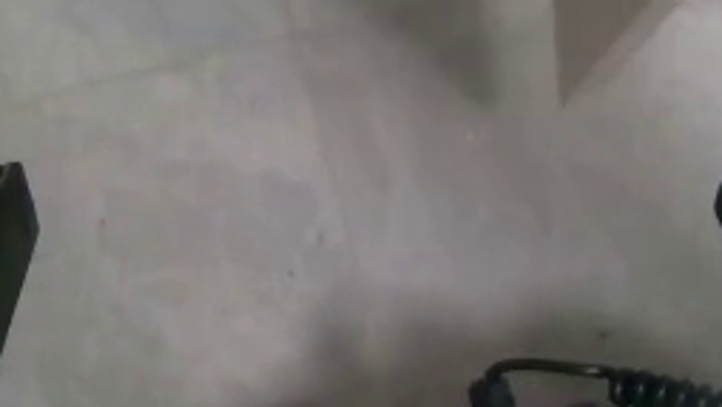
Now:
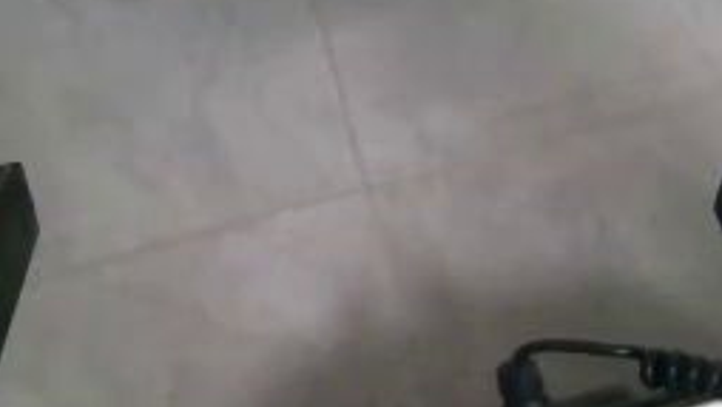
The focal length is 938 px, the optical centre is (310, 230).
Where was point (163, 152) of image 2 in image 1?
out of view
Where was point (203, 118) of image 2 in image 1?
out of view
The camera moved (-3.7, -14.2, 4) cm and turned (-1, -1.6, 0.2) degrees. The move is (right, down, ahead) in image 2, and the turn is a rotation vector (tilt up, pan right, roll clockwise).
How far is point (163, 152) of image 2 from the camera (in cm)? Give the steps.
Match in image 1: out of view, so can't triangulate
Depth by eye ≈ 72.4 cm
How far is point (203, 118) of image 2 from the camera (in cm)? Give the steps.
Match in image 1: out of view, so can't triangulate
Depth by eye ≈ 72.4 cm
